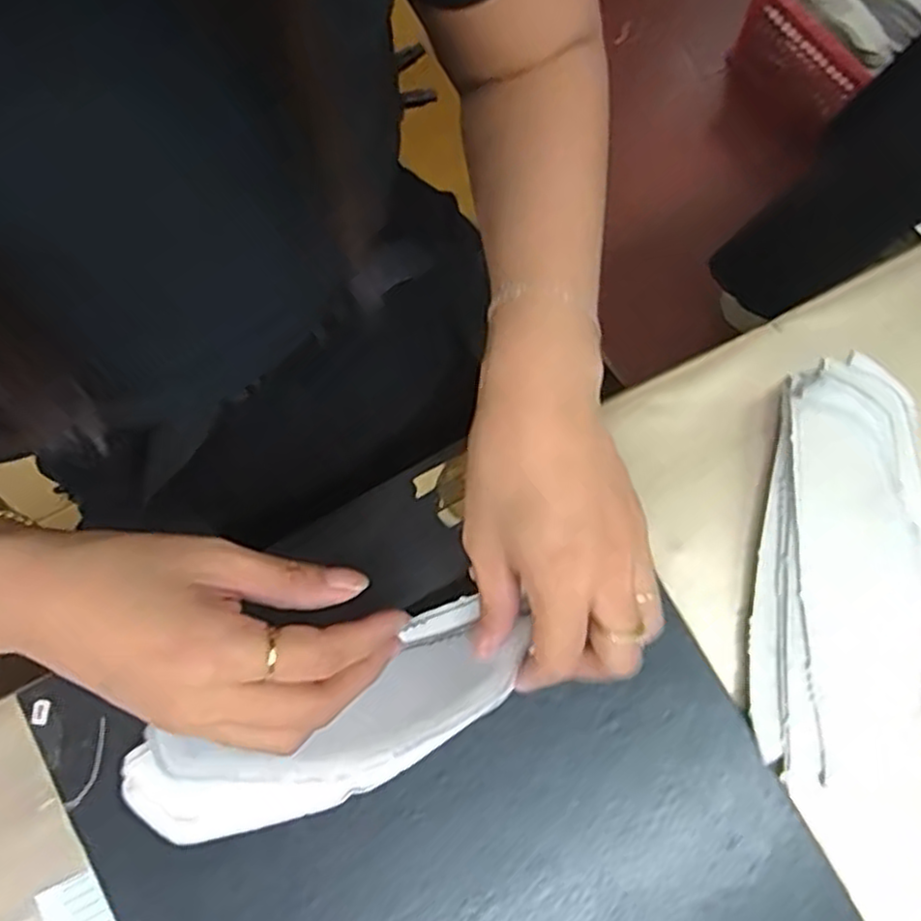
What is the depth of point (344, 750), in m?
0.308
